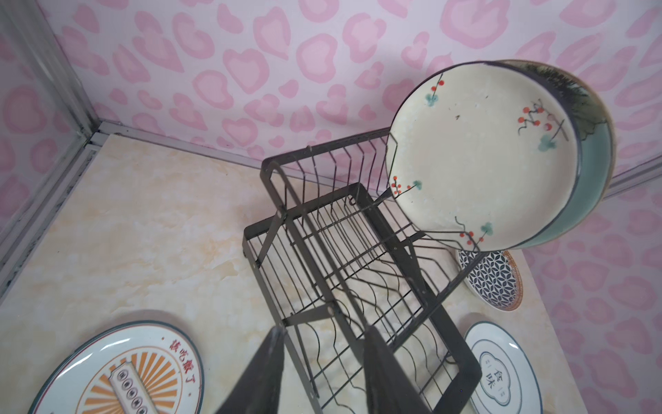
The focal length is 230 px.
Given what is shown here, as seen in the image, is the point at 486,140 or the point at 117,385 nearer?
the point at 486,140

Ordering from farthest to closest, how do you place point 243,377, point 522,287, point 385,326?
point 522,287
point 385,326
point 243,377

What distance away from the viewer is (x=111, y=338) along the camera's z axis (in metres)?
0.312

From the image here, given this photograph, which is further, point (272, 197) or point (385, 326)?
point (385, 326)

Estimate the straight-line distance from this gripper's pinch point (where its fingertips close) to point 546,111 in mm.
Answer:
258

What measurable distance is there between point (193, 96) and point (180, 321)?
1.206 ft

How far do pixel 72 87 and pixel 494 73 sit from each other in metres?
0.637

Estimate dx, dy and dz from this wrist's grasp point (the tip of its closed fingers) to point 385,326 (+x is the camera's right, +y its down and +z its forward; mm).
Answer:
(119, 164, 345)

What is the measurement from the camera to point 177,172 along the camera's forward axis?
0.461m

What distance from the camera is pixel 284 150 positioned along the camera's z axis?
21.20 inches

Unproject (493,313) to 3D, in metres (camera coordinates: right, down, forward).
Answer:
(0.422, 0.246, 0.568)

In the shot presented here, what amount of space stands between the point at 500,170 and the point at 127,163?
1.941ft

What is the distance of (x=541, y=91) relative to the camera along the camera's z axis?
0.653 ft

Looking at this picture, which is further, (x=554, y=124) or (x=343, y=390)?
(x=343, y=390)

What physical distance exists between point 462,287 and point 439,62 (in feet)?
1.559

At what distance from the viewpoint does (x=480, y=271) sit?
23.53 inches

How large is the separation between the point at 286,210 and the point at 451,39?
14.14 inches

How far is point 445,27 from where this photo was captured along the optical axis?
0.339m

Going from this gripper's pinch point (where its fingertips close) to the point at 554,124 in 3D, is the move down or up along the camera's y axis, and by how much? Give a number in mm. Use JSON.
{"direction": "up", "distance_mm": 118}

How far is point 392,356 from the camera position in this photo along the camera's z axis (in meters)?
0.075

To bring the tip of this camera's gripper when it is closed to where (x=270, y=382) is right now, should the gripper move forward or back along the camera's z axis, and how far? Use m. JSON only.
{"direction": "back", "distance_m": 0.024}

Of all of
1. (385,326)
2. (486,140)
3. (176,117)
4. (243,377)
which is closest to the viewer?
(243,377)

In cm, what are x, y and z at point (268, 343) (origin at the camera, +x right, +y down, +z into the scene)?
(-1.9, 4.5, 8.2)

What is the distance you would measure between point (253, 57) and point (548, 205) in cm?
42.7

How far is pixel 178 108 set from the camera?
0.456 metres

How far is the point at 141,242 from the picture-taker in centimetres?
38.5

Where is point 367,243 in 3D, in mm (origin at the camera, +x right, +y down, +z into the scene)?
(102, 80, 530)
